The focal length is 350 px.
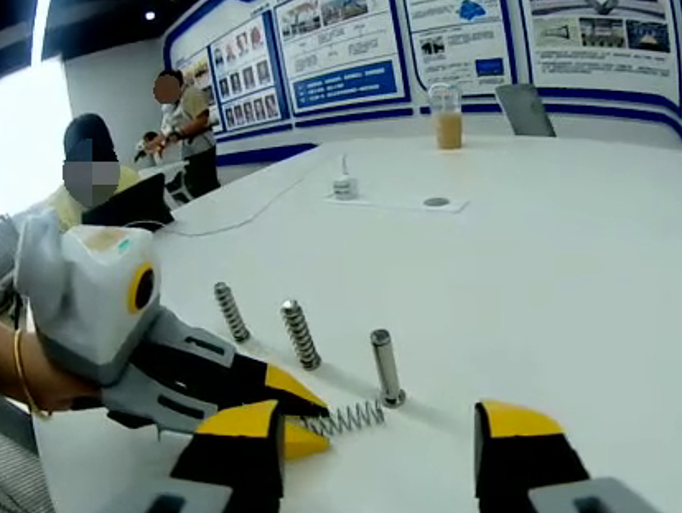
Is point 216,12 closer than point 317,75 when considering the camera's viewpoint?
No

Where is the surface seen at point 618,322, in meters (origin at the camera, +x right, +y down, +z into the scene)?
(0.218, 0.056, 0.207)

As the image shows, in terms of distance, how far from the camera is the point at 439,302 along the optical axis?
297 millimetres

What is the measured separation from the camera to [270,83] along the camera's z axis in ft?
9.62

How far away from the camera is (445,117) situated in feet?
2.59

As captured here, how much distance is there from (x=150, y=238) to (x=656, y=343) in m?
0.34

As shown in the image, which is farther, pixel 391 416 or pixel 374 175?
pixel 374 175

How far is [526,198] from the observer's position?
0.46m

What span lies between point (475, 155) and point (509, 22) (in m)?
1.52

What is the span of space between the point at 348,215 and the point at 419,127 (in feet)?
6.61

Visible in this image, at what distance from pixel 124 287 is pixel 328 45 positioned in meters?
2.79

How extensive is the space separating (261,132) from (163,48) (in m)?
2.45

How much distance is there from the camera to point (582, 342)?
20.6cm

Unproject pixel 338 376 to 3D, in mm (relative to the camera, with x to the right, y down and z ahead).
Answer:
(-3, 88, 245)

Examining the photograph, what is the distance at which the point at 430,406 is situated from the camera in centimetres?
20.1

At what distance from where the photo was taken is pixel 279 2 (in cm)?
240.2

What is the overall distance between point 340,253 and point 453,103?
0.59 metres

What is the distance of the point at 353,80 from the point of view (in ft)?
7.88

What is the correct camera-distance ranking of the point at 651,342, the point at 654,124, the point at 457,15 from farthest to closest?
the point at 457,15
the point at 654,124
the point at 651,342

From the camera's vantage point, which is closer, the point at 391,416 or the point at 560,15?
the point at 391,416

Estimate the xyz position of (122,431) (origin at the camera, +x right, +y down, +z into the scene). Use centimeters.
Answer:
(-18.4, 14.3, 21.7)

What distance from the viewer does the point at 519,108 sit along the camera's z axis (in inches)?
39.36

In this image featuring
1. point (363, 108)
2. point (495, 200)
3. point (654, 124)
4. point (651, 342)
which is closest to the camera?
point (651, 342)
